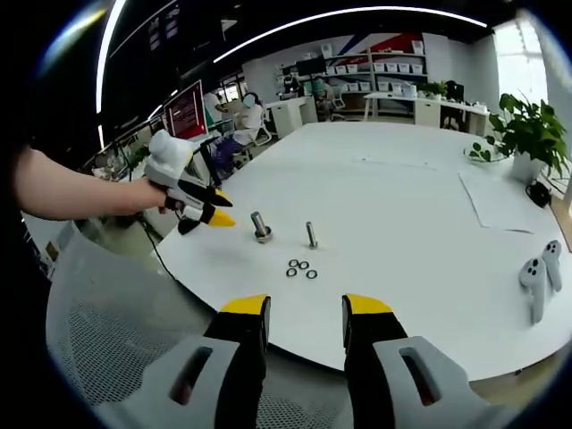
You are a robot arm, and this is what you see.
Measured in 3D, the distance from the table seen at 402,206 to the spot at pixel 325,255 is 218 mm.
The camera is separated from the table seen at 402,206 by 390 mm.
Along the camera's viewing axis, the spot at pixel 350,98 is 4442 mm out.
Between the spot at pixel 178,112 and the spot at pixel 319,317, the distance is 938 mm.
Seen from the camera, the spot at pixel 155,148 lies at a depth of 198 mm.
